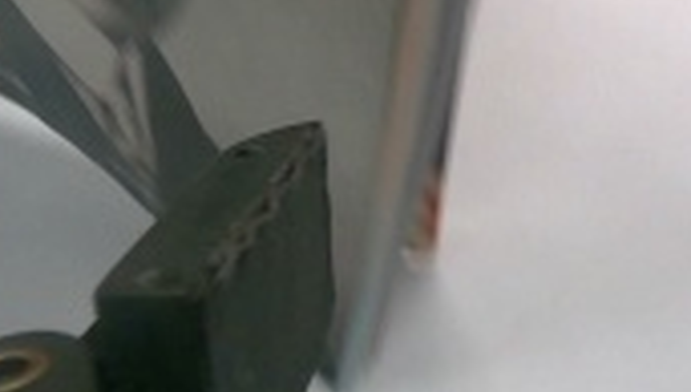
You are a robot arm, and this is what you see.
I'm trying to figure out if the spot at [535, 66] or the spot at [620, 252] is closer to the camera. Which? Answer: the spot at [620, 252]
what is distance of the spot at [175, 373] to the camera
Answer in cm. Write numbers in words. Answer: seven centimetres
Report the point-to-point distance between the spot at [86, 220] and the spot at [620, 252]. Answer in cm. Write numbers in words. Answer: seventeen centimetres
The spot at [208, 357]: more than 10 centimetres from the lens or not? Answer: nope
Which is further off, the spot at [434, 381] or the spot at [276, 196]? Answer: the spot at [434, 381]
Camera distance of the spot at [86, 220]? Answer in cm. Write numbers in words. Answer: thirty-one centimetres
